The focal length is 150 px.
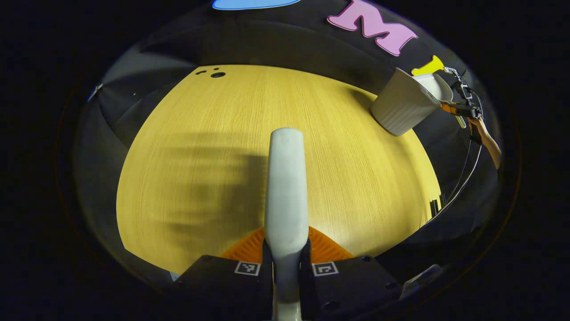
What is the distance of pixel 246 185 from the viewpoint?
0.584 feet

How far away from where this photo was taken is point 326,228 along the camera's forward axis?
0.559 ft

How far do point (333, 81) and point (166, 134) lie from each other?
0.531 metres

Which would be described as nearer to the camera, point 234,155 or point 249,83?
point 234,155

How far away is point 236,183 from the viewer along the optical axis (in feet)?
0.578

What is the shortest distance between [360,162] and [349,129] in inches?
3.56

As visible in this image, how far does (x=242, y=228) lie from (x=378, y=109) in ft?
1.556

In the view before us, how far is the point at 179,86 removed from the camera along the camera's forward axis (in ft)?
0.810

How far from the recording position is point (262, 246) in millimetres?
95

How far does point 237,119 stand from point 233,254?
22.0 cm

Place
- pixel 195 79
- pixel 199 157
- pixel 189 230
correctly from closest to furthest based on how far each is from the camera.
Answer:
pixel 189 230, pixel 199 157, pixel 195 79

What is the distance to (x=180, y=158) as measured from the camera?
171 mm

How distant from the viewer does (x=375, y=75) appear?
0.370 meters

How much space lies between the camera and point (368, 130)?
0.997 feet

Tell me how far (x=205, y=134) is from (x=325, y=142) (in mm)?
204

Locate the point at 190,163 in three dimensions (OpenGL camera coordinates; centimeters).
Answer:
(-13.5, -0.1, -17.3)

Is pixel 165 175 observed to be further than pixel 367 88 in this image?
No

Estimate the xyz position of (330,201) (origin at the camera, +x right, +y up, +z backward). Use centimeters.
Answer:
(6.6, -6.2, -18.9)

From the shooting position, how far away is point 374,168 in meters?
0.244

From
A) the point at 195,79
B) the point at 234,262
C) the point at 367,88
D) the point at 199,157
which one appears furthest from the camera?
the point at 367,88

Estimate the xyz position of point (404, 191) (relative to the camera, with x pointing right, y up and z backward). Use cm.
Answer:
(28.1, -7.7, -23.9)

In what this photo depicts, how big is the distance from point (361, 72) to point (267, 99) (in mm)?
431
